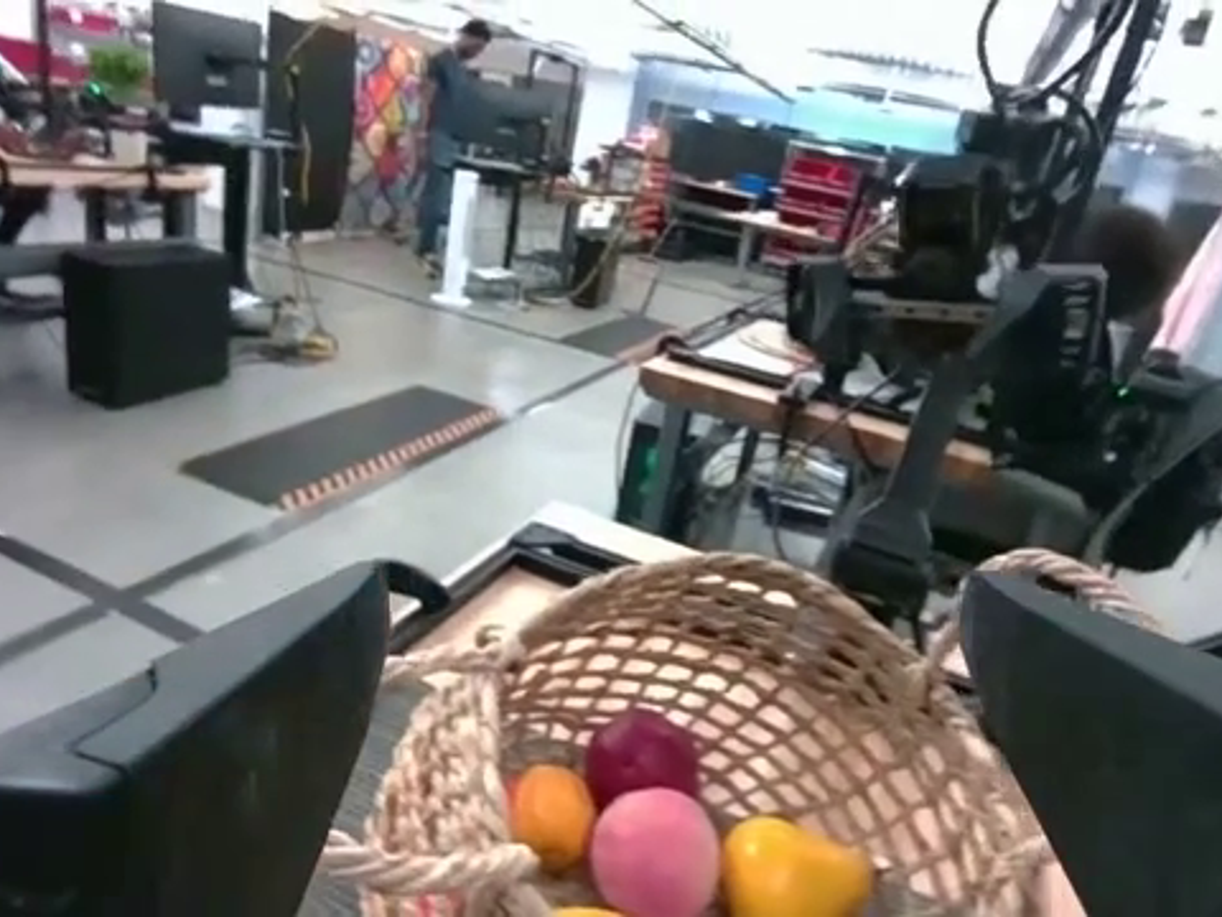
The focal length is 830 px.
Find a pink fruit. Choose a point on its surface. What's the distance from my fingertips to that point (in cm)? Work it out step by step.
Where the fingertips would meet: pixel (695, 610), depth ≈ 11.0 cm
Pink fruit: pixel (655, 844), depth ≈ 46.9 cm
Ahead = object depth - fingertip depth = 46.9 - 11.0 = 35.9 cm
Right of the fingertips ≈ 1.1 cm
Down from the fingertips ≈ 19.7 cm
Straight-line distance = √(ahead² + right² + down²) = √(35.9² + 1.1² + 19.7²) = 41.0 cm
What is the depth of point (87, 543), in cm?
236.0
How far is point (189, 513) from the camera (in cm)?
262.8
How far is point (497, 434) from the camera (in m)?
3.79
